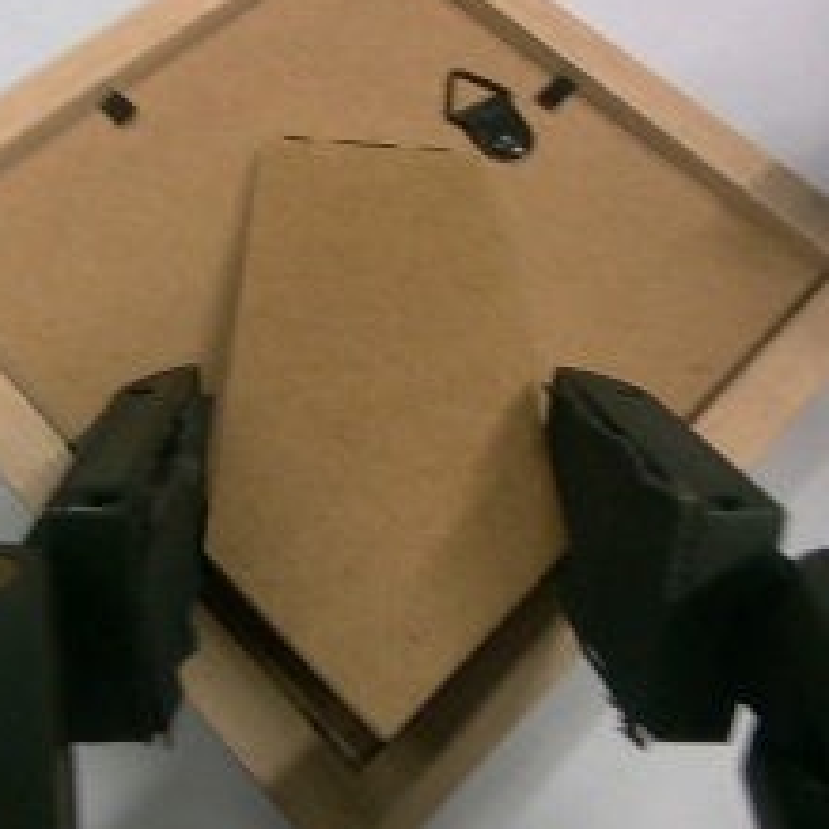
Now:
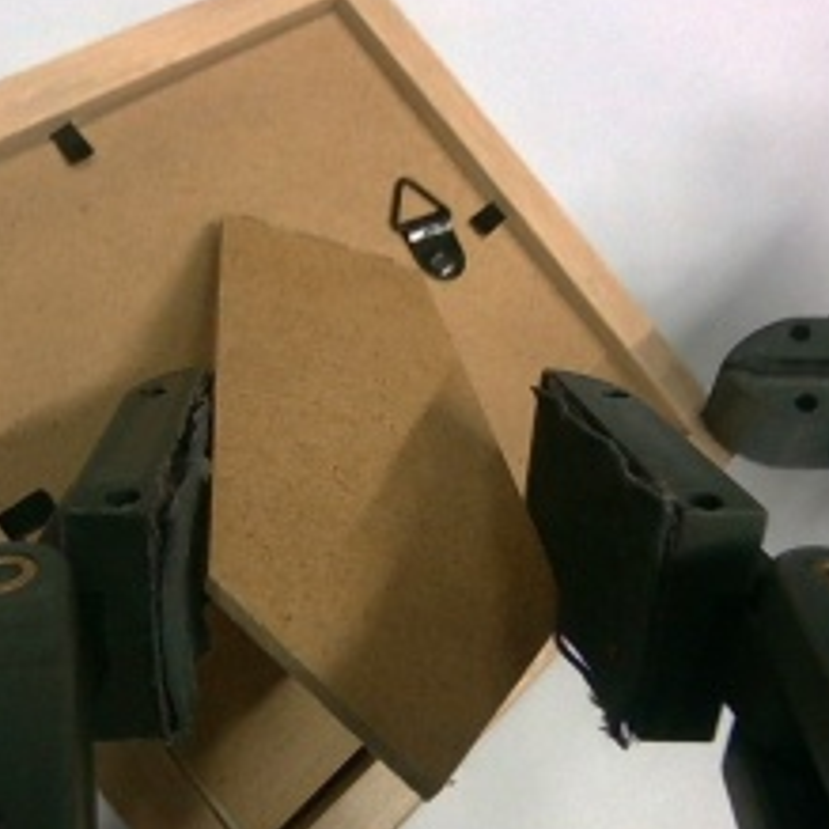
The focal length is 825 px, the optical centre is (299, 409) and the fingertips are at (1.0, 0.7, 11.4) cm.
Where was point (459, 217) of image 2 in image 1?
[523, 96]
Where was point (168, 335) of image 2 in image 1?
[220, 260]
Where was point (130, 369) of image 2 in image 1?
[187, 294]
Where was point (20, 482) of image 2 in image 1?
[88, 409]
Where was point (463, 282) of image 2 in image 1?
[534, 158]
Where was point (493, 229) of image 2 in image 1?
[564, 99]
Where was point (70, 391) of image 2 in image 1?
[131, 323]
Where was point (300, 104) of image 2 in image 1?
[338, 26]
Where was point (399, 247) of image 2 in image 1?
[457, 137]
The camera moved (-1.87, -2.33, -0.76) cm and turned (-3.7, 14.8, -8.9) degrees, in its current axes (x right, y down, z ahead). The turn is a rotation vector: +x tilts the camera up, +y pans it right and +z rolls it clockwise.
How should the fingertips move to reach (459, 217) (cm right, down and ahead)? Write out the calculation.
Same point in image 1: (523, 96)
Lens distortion: small
Without the rotation = (523, 96) rotated by (3.7, -14.8, 8.9) degrees = (357, 70)
Disparity in y = 70 - 217 = -147 px
Pixels from centre = 70 - 409 = -339 px
Depth = (focal length * move down - pixels from centre * move ahead) / disparity = (825 * (-2.33) - (-339) * (-0.76)) / (-147) = (-1922.25 - 257.64) / (-147) = -2179.89 / (-147) = 14.8 cm
Right of the camera = (x - centre x) * depth / focal length = (459 - 299) * 14.8 / 825 = 2.9 cm
Down from the camera = (y - centre y) * depth / focal length = (217 - 409) * 14.8 / 825 = -3.4 cm
Offset = (right, down, depth) - fingertips = (2.9, -3.4, 14.8) - (1.0, 0.7, 11.4) = (1.9, -4.1, 3.4) cm
Between the fingers? no
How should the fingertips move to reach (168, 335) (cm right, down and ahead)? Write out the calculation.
Same point in image 1: (220, 260)
Lens distortion: small
Without the rotation = (220, 260) rotated by (3.7, -14.8, 8.9) degrees = (23, 165)
Disparity in y = 165 - 335 = -170 px
Pixels from centre = 165 - 409 = -244 px
Depth = (focal length * move down - pixels from centre * move ahead) / disparity = (825 * (-2.33) - (-244) * (-0.76)) / (-170) = (-1922.25 - 185.44) / (-170) = -2107.69 / (-170) = 12.4 cm
Right of the camera = (x - centre x) * depth / focal length = (168 - 299) * 12.4 / 825 = -2.0 cm
Down from the camera = (y - centre y) * depth / focal length = (335 - 409) * 12.4 / 825 = -1.1 cm
Offset = (right, down, depth) - fingertips = (-2.0, -1.1, 12.4) - (1.0, 0.7, 11.4) = (-3.0, -1.8, 1.0) cm
Between the fingers? no
